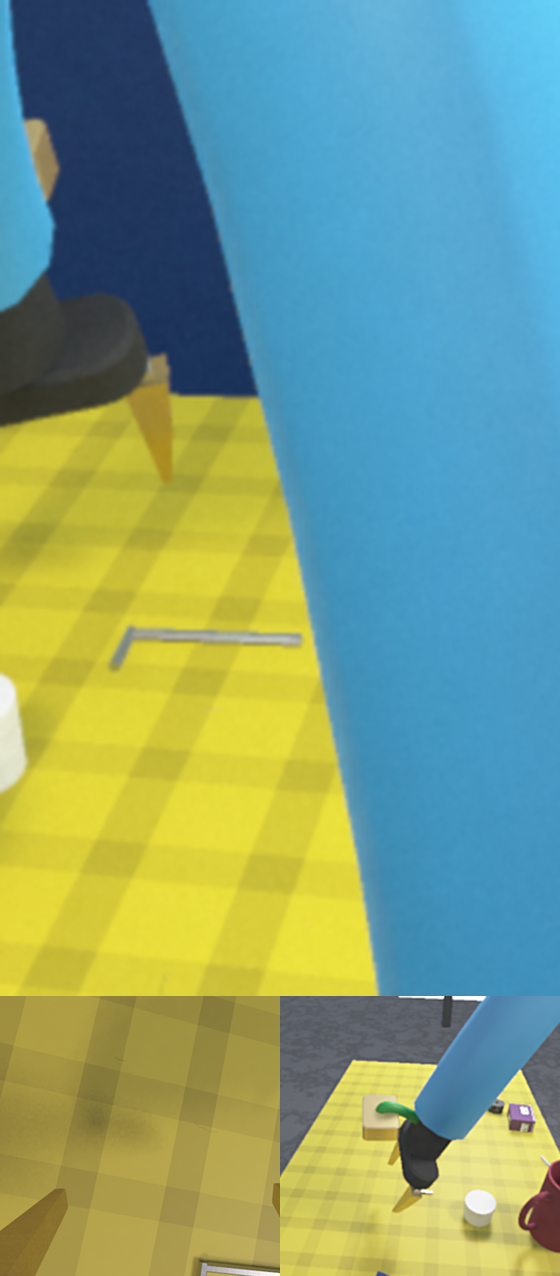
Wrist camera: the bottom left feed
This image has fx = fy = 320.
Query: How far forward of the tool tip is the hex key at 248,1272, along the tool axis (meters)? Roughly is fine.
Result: 0.03m
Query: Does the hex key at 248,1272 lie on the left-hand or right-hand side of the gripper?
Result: right
